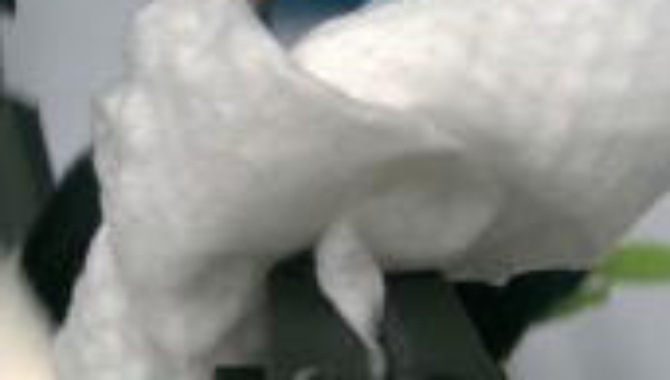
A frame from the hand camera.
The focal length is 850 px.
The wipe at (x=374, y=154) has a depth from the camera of 9 centimeters.
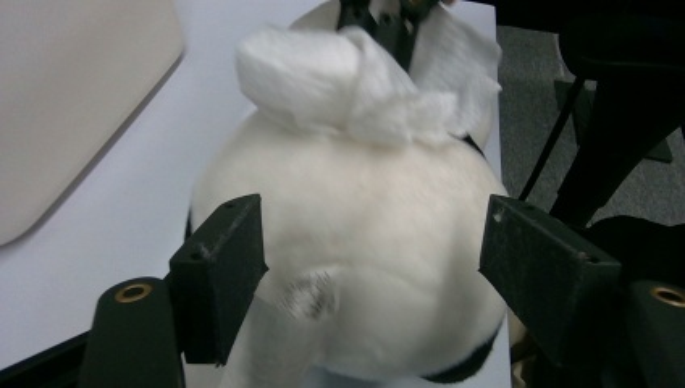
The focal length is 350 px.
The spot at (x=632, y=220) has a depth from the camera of 39 centimeters.
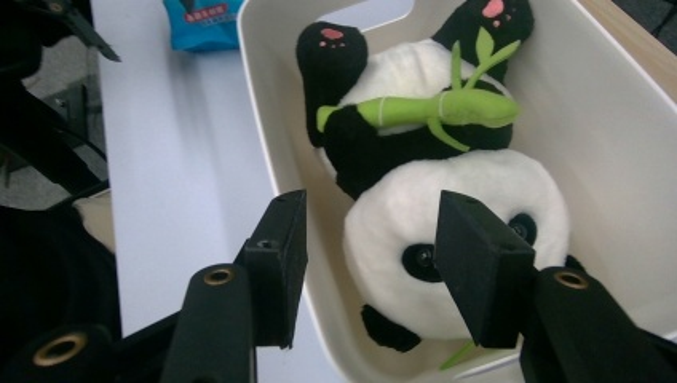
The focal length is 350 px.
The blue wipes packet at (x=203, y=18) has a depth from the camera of 37 centimeters.
